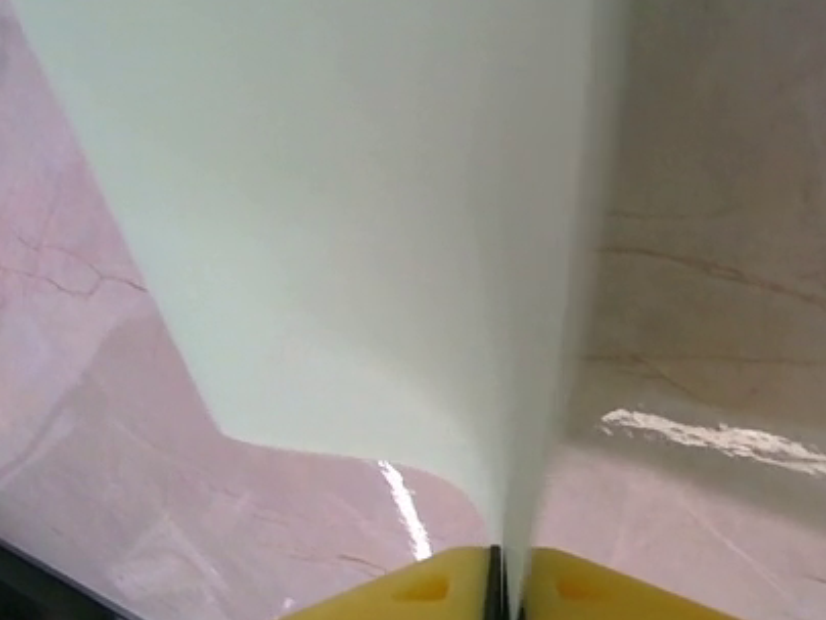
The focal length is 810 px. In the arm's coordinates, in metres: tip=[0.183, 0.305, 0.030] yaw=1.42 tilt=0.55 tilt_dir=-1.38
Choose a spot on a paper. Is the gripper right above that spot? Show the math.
Paper: at (336, 99)
Where the gripper would land: (580, 463)
Gap right in the picture ≈ -0.032 m
Gap up in the picture ≈ 0.047 m
Picture right, in the arm's axes = (cos(yaw), sin(yaw)) = (cos(1.42), sin(1.42)) = (0.150, 0.989)
Picture up, in the arm's axes = (-sin(yaw), cos(yaw)) = (-0.989, 0.150)
Move = gap right × picture right + gap up × picture up = -0.032 × (0.150, 0.989) + 0.047 × (-0.989, 0.150) = (-0.051, -0.025) m
Target = tip + move = (0.183, 0.305) + (-0.051, -0.025) = (0.132, 0.280) m
Length of the move = √((-0.051)² + (-0.025)²) = 0.057 m
Lined up (within 0.02 m)? 0.057 ≥ 0.02, so no
